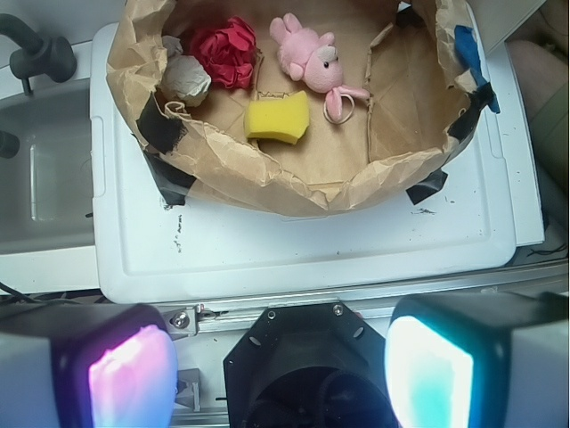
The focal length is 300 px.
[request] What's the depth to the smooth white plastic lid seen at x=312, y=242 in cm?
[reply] Approx. 27.6 centimeters
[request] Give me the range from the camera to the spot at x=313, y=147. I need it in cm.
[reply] Approx. 27.8 centimeters
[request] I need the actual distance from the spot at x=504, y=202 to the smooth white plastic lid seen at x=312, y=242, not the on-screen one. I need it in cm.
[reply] Approx. 19.3 centimeters
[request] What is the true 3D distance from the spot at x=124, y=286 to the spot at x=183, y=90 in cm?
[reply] Approx. 19.0 centimeters
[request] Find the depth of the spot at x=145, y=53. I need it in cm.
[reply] Approx. 19.0 centimeters
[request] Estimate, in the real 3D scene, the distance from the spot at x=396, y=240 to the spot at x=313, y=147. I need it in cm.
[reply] Approx. 11.7 centimeters
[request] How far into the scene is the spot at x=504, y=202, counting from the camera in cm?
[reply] Approx. 27.2 centimeters
